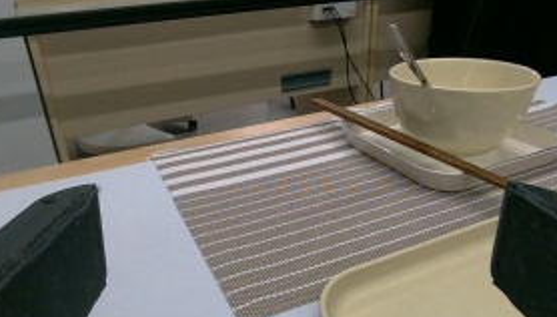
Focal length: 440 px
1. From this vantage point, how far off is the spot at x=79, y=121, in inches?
53.3
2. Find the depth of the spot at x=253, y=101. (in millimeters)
1585
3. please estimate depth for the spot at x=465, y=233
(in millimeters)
263
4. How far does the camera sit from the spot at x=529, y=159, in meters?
0.353
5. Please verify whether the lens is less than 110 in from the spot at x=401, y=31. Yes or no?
yes
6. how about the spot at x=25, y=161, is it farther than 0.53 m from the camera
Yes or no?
yes
